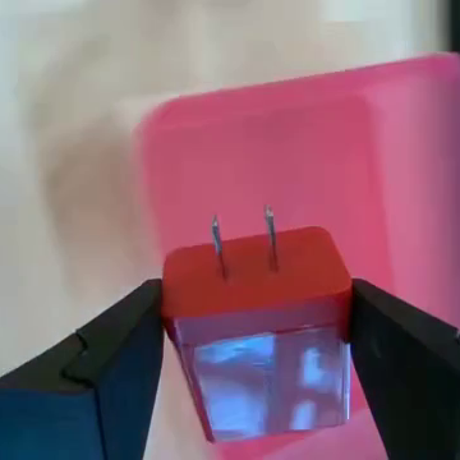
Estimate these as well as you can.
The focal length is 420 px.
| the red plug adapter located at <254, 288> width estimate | 4 cm |
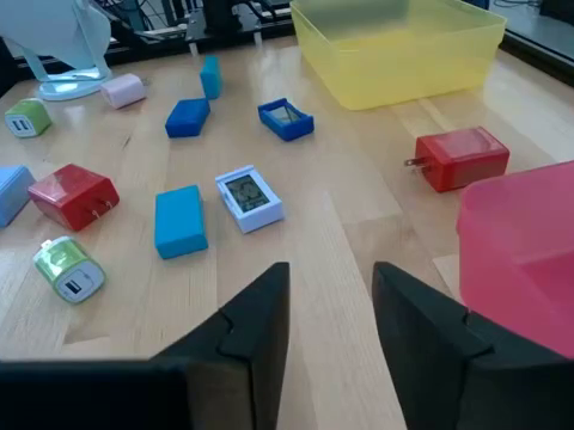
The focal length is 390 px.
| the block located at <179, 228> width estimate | 4 cm |
